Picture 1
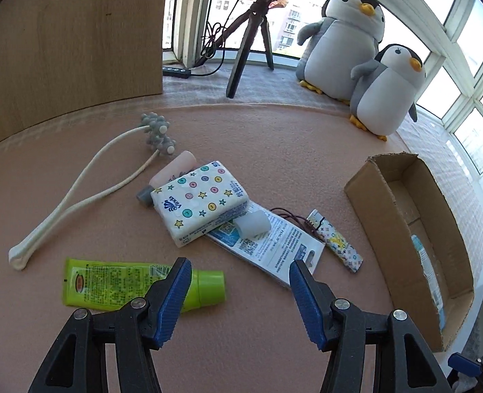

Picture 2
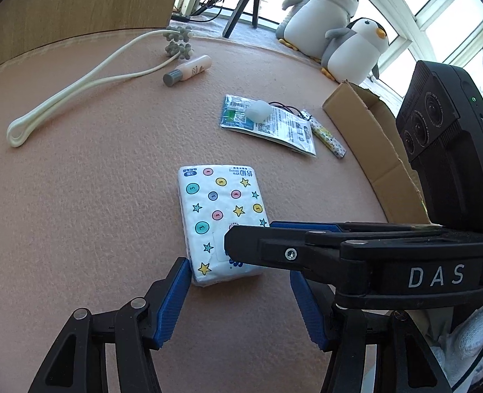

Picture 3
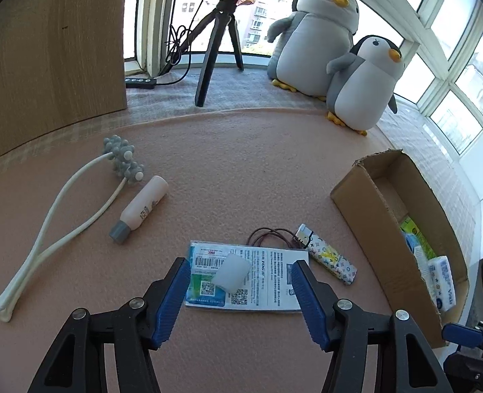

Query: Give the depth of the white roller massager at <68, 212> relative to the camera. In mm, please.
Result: The depth is 160 mm.
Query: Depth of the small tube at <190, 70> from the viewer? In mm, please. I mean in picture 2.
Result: Around 202 mm.
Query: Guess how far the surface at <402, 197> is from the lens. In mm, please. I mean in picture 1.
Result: Its depth is about 276 mm.
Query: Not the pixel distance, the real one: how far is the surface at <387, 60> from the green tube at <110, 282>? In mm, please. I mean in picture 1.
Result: Best guess: 510 mm.
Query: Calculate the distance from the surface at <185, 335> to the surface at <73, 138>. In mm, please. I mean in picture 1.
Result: Roughly 290 mm in a straight line.
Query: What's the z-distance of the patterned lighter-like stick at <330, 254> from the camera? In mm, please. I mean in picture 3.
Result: The camera is 193 mm from the patterned lighter-like stick at <330, 254>.
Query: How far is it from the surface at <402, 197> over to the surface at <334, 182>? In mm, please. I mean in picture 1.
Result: About 146 mm, straight-line.
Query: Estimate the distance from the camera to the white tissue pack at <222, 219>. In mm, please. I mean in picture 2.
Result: It's about 124 mm away.
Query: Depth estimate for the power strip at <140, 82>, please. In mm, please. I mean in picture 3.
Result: About 293 mm.
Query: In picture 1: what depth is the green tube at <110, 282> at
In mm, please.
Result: Its depth is about 138 mm.
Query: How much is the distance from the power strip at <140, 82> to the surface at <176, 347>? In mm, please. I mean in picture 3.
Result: I'd say 375 mm.
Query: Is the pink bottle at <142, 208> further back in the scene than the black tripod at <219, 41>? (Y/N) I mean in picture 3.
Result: N
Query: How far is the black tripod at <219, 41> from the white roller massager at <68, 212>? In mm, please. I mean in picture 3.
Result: Straight line: 306 mm.
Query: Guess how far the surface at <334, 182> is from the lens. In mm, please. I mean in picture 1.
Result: Somewhere near 262 mm.
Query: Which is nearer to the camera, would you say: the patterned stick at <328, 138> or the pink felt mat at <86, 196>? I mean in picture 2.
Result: The pink felt mat is closest.
